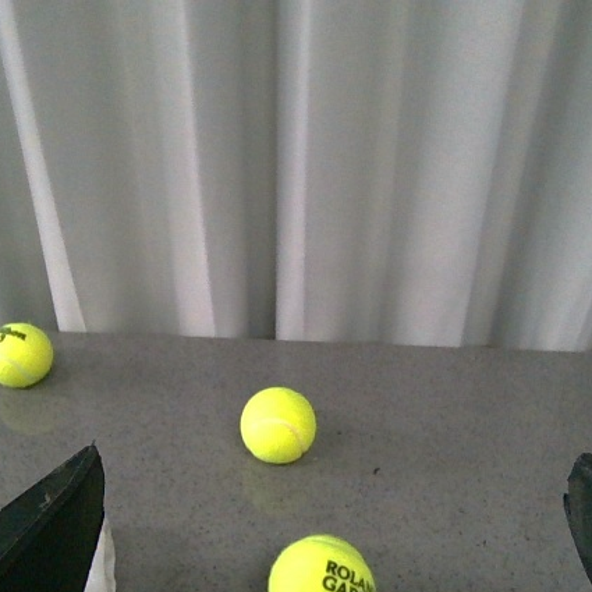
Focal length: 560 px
Is the yellow ball at <322, 585> less than 5 inches from the gripper's fingertips? (Y/N)
N
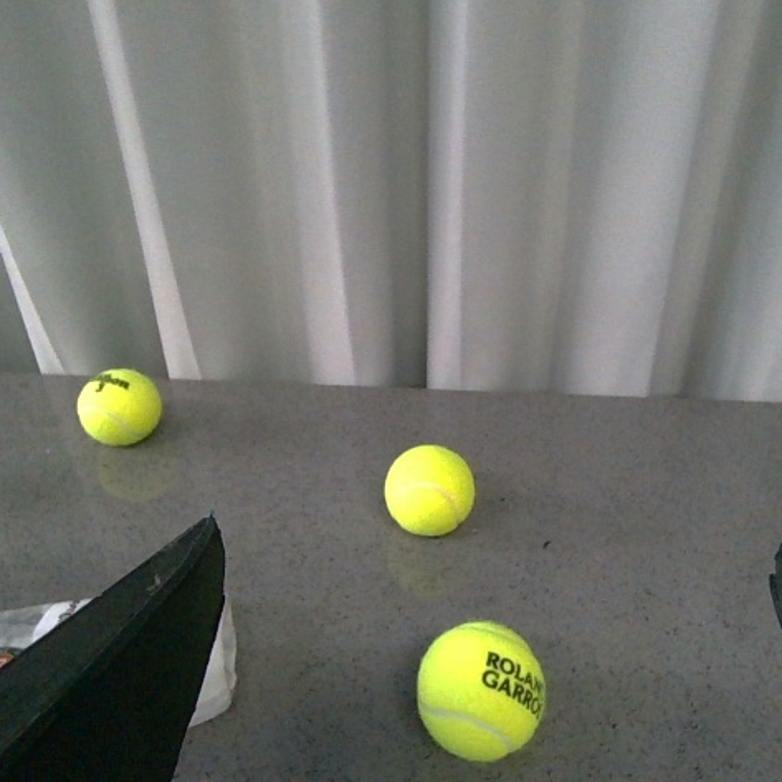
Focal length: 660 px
Is the yellow ball at <483, 691> less than 5 inches from the gripper's fingertips? (Y/N)
N
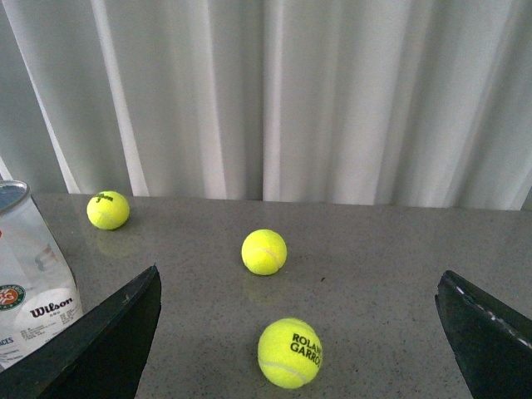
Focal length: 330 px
Is the yellow ball at <291, 353> less than 4 inches from the gripper's fingertips? (Y/N)
N
